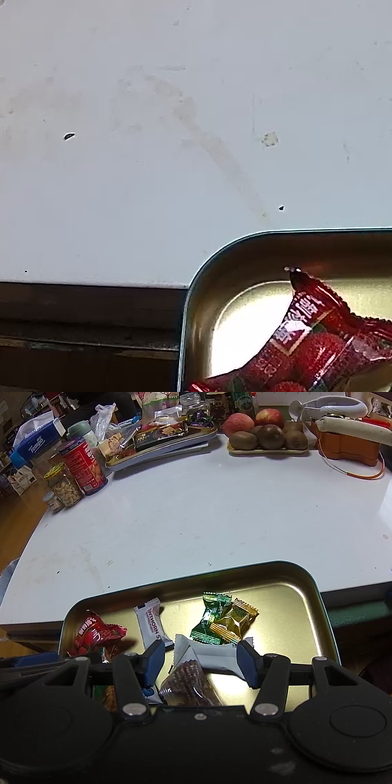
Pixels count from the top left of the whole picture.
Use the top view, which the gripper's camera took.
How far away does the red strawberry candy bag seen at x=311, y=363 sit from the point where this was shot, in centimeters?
Roughly 18.3cm.
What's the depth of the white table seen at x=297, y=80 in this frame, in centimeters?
That's 34.1cm.
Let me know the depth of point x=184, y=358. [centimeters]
Depth: 19.8cm.
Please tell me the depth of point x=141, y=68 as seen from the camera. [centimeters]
I'd say 37.7cm.
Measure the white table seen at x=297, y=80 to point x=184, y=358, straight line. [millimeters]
That's roughly 215mm.
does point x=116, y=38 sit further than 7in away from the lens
yes
